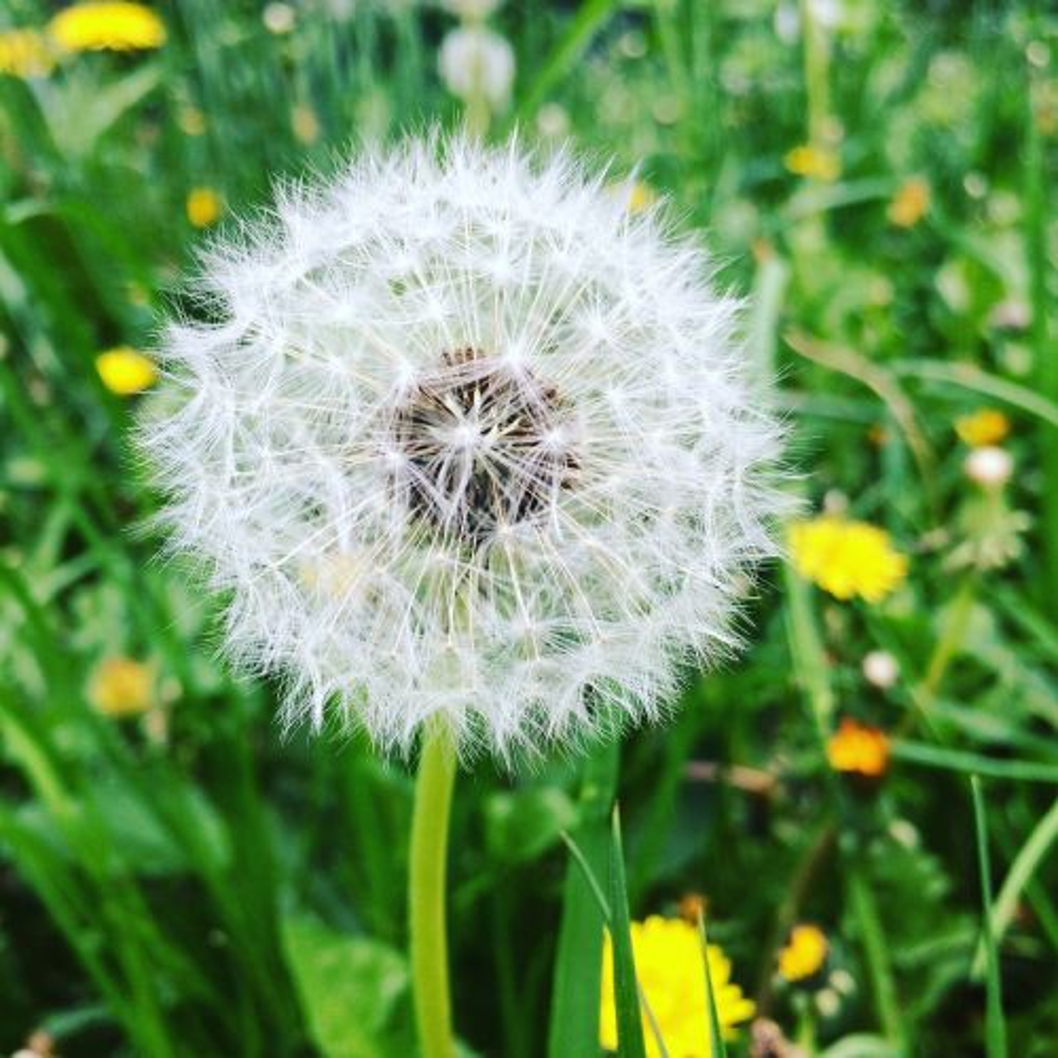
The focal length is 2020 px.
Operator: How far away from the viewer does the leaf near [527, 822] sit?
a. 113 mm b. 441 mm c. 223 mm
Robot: b
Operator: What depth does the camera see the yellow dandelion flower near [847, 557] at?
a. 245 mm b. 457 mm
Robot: b
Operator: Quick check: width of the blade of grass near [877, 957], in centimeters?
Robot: 0.4 cm
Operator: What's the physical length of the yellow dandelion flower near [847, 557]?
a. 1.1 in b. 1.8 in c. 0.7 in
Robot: a
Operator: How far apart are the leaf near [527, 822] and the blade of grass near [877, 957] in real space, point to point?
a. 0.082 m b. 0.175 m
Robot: a
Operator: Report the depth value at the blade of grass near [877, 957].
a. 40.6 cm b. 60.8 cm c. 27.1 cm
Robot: a
